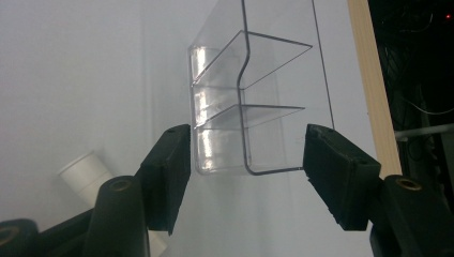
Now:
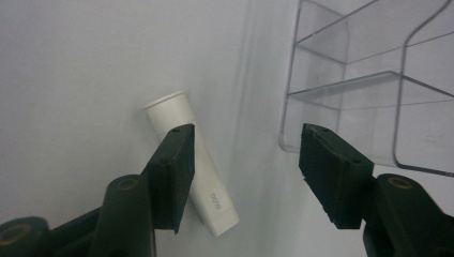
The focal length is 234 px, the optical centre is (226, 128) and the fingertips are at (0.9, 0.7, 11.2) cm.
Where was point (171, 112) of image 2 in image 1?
[84, 171]
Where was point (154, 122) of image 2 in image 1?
[70, 183]
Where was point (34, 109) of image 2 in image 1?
out of view
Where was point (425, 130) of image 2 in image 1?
[293, 134]
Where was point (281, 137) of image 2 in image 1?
[197, 164]
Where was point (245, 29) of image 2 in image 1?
[144, 83]
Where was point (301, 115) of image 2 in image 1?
[211, 141]
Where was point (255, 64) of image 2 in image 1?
[159, 110]
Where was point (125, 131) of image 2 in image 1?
[47, 197]
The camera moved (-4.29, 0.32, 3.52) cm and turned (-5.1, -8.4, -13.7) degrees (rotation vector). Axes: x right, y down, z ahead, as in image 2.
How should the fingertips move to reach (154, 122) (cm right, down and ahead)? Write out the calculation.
In image 1: (70, 183)
Lens distortion: small
Corrected for the turn = (70, 183) rotated by (5.1, 8.4, 13.7) degrees = (111, 127)
Shift in x = 111 - 154 = -43 px
Pixels from centre = 111 - 226 = -115 px
Depth = (focal length * move right - pixels from centre * move ahead) / shift = (234 * (-4.29) - (-115) * 3.52) / (-43) = (-1003.86 - (-404.8)) / (-43) = -599.06 / (-43) = 13.9 cm
Right of the camera = (x - centre x) * depth / focal length = (154 - 226) * 13.9 / 234 = -4.3 cm
Down from the camera = (y - centre y) * depth / focal length = (122 - 128) * 13.9 / 234 = -0.4 cm
Offset = (right, down, depth) - fingertips = (-4.3, -0.4, 13.9) - (0.9, 0.7, 11.2) = (-5.2, -1.1, 2.7) cm
Between the fingers? no
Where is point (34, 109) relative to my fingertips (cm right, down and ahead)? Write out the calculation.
In image 1: out of view, so can't triangulate
Estimated depth ~ 12.5 cm
Right of the camera = (x - centre x) * depth / focal length = (34 - 226) * 12.5 / 234 = -10.3 cm
Down from the camera = (y - centre y) * depth / focal length = (109 - 128) * 12.5 / 234 = -1.0 cm
Offset = (right, down, depth) - fingertips = (-10.3, -1.0, 12.5) - (0.9, 0.7, 11.2) = (-11.2, -1.7, 1.3) cm
Between the fingers? no
